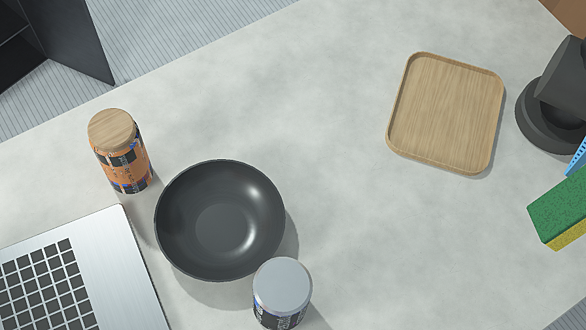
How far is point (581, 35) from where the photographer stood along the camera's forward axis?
41.95 inches

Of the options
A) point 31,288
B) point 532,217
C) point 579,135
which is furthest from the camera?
point 579,135

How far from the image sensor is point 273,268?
751mm

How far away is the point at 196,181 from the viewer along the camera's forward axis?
0.891 metres

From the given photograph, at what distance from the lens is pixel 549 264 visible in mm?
892

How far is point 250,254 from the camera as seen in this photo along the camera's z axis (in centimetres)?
86.1

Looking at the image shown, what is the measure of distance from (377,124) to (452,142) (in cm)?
12.3

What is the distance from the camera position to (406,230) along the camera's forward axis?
0.902 m

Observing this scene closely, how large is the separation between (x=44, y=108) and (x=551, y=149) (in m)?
1.612

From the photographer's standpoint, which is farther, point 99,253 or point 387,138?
point 387,138

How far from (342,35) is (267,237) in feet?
1.292

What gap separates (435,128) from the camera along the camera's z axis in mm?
977

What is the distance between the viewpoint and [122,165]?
809 mm

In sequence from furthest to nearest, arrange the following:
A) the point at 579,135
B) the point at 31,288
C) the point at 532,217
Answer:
the point at 579,135 > the point at 31,288 > the point at 532,217

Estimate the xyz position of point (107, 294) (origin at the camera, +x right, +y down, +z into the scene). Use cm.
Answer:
(-25.1, 17.6, 82.3)

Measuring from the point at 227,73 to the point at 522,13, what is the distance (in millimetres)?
544

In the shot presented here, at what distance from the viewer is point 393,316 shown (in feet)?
2.772

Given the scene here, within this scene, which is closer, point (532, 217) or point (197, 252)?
point (532, 217)

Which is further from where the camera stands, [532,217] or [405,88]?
[405,88]

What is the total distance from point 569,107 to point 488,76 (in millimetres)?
169

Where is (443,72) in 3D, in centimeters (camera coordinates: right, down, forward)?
(25.4, -15.6, 102.6)

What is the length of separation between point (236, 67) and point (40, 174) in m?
0.348

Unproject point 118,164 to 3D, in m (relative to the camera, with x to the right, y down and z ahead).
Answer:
(-0.231, -0.001, 0.803)
